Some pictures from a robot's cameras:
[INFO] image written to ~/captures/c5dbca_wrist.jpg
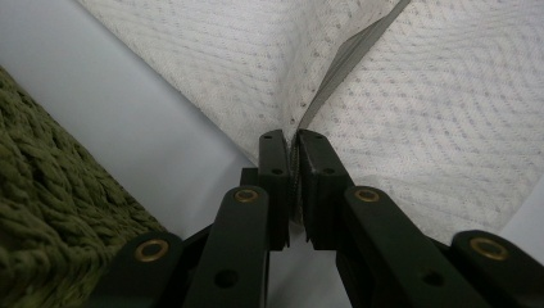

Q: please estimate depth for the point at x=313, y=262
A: About 4.3 inches.
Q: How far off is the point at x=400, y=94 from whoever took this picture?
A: I'd estimate 4.6 inches.
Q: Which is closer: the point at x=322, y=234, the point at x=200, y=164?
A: Looks like the point at x=322, y=234.
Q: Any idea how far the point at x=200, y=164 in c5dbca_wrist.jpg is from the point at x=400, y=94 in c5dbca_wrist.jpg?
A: 3.5 inches
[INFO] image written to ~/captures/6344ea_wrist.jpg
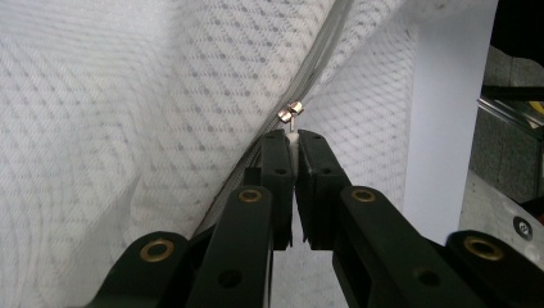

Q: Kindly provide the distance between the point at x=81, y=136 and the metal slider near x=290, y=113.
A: About 3.5 inches.
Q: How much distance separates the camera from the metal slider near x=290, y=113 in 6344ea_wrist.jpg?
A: Somewhere near 4.4 inches.
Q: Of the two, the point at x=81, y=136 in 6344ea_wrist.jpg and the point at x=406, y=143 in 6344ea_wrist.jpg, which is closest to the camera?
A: Going with the point at x=81, y=136 in 6344ea_wrist.jpg.
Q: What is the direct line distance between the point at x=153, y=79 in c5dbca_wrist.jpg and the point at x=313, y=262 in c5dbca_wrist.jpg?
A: That's roughly 4.2 inches.
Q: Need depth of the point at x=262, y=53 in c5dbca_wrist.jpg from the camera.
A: It's roughly 4.9 inches from the lens.
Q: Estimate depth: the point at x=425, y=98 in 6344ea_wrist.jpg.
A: I'd say 7.0 inches.
